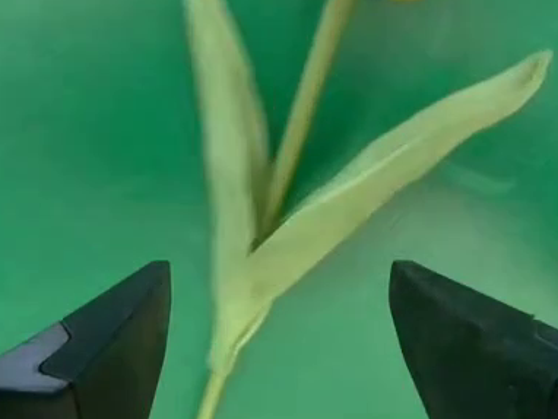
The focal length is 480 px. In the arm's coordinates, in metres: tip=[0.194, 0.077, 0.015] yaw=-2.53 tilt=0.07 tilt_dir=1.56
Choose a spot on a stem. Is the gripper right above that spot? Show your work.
Stem: at (292, 137)
Spot straight below the gripper: (292, 267)
Gap right in the image ≈ -0.001 m
Gap up in the image ≈ 0.029 m
Image right, in the arm's axes = (cos(yaw), sin(yaw)) = (cos(-2.53), sin(-2.53)) = (-0.819, -0.574)
Image up, in the arm's axes = (-sin(yaw), cos(yaw)) = (0.574, -0.819)
Move = gap right * image right + gap up * image up = -0.001 * (-0.819, -0.574) + 0.029 * (0.574, -0.819) = (0.017, -0.023) m
Goal = tip + move = (0.194, 0.077) + (0.017, -0.023) = (0.211, 0.054) m
Distance to move = sqrt(0.017^2 + (-0.023)^2) = 0.029 m
Lined up (within 0.02 m)? 0.029 >= 0.02, so no
